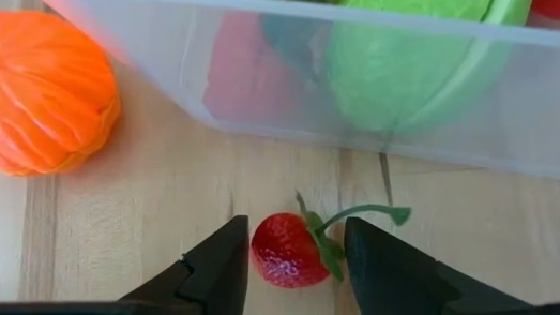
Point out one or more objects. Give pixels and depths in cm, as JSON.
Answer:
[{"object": "orange ball", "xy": [25, 90], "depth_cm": 9.5}, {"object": "small red strawberry", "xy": [287, 251], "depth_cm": 10.4}]

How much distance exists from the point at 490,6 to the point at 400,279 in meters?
0.071

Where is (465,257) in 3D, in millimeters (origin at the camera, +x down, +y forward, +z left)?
(34, 117, -62)

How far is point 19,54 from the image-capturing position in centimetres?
9.6

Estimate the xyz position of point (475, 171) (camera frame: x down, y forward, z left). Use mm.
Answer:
(5, 123, -68)

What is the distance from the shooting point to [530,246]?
0.117 meters

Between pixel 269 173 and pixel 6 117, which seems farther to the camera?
pixel 269 173

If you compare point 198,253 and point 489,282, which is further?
point 489,282

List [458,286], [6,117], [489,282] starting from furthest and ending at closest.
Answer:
1. [489,282]
2. [6,117]
3. [458,286]

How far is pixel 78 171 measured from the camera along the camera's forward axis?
12.4 centimetres

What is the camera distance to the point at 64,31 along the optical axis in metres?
0.105

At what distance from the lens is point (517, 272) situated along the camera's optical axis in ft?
0.378

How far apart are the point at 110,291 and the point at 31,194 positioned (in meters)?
0.047

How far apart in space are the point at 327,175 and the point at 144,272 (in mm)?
72

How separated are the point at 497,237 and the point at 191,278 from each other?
105 mm

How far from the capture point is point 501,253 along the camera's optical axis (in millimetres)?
117

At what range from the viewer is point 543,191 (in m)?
0.121

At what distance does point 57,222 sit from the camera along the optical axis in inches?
4.70
